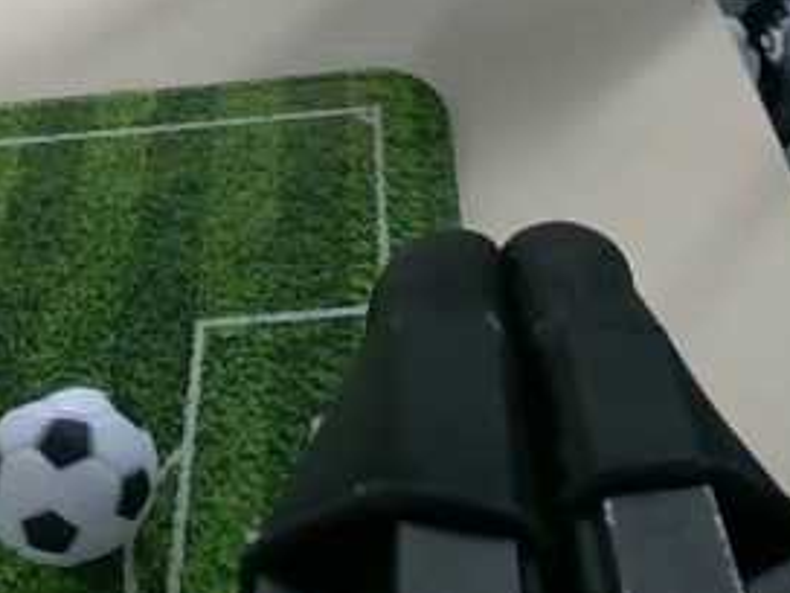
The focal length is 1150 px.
For my lab report, what is the width of the soccer ball? Tell me briefly. Around 24 mm across.
